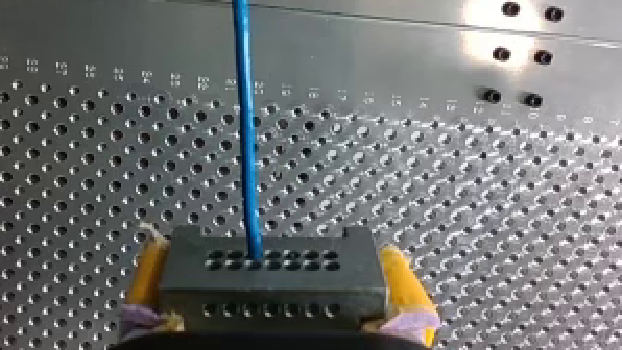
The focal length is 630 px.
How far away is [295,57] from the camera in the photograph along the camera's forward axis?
17.38 inches

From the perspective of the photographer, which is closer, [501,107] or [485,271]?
[501,107]

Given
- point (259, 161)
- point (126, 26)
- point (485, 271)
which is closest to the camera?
point (126, 26)

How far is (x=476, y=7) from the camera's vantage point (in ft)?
1.446

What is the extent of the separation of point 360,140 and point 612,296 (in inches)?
9.58

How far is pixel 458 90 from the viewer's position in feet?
1.503

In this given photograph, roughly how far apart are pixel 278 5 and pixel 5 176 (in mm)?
238

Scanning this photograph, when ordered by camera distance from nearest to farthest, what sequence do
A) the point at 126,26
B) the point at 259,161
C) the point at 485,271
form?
the point at 126,26 < the point at 259,161 < the point at 485,271

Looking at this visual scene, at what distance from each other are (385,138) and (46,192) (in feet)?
0.840

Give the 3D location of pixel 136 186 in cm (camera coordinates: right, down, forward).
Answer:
(-13.0, 0.9, 46.3)

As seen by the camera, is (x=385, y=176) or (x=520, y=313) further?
(x=520, y=313)

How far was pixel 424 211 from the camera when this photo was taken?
0.486m

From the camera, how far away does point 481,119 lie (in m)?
0.466

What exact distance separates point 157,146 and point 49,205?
0.313 feet

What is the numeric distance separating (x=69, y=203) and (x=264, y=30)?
0.638 ft

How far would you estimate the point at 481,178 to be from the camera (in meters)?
0.481

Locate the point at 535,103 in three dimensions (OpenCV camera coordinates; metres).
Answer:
(0.159, -0.051, 0.462)

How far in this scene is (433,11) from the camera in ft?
1.440

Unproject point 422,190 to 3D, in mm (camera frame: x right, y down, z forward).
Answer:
(84, 12, 480)

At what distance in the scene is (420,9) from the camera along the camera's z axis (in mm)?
438

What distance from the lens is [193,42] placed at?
1.421ft

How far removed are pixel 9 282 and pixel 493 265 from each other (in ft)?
1.245

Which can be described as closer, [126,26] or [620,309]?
[126,26]
